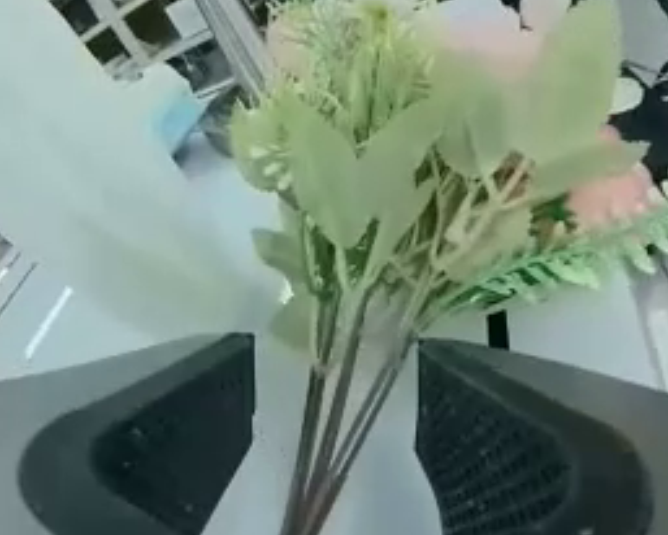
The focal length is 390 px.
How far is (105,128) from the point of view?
0.409ft

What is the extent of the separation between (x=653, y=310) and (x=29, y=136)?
41.02 inches

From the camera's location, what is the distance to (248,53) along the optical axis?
286 millimetres

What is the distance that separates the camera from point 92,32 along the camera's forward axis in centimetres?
231.7

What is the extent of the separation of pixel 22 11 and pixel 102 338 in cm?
20.7

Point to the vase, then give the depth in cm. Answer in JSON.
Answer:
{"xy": [27, 107], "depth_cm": 10.4}

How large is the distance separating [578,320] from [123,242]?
16.8 centimetres

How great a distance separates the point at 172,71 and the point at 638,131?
70.8 cm

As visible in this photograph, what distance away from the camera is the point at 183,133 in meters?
0.322

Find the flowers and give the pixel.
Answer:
(443,120)

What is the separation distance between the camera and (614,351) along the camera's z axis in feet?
0.384

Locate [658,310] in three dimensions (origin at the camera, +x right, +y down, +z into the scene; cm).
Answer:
(70.2, 13.6, 75.0)

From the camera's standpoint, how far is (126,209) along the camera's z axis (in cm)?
13.9

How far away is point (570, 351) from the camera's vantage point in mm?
125

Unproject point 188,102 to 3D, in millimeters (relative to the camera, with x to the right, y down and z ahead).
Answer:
(-133, -143, 318)

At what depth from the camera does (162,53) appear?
2.420 meters
